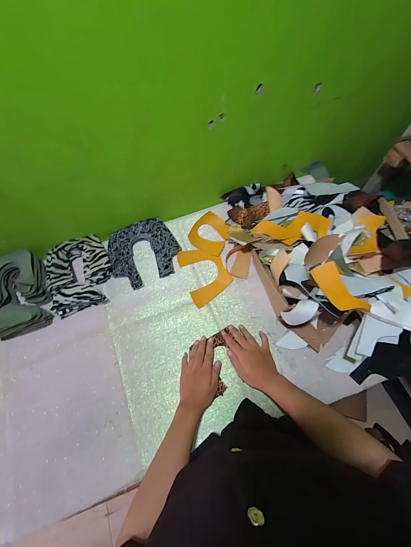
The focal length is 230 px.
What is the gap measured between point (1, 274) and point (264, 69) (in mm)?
794

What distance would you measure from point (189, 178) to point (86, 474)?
2.338 feet

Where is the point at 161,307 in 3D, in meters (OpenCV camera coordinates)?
(-0.116, 0.090, 0.623)

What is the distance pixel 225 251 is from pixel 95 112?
0.431 metres

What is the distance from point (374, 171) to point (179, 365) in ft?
3.066

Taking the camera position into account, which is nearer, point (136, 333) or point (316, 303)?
point (316, 303)

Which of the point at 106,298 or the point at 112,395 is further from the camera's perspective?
the point at 106,298

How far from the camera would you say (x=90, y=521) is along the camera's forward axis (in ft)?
3.726

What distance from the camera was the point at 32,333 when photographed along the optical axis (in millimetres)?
612

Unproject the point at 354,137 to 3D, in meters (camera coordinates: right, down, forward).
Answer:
(0.459, -0.419, 0.720)

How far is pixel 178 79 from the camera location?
44.0 cm

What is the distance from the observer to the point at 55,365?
0.577 meters

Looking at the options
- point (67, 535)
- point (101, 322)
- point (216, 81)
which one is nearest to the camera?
point (216, 81)

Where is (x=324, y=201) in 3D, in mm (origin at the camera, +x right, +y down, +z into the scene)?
(316, -192, 620)

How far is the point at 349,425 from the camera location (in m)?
0.359

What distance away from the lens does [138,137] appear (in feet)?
1.689

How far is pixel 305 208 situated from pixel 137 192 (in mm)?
456

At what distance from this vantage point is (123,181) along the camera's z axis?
0.595 meters

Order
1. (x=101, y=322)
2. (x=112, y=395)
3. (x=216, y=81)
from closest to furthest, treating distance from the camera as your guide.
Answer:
(x=216, y=81)
(x=112, y=395)
(x=101, y=322)

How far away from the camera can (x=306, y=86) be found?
52.5 centimetres

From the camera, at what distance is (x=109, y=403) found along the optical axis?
53.7 centimetres

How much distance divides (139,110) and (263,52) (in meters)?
0.256

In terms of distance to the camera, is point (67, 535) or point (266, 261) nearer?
point (266, 261)
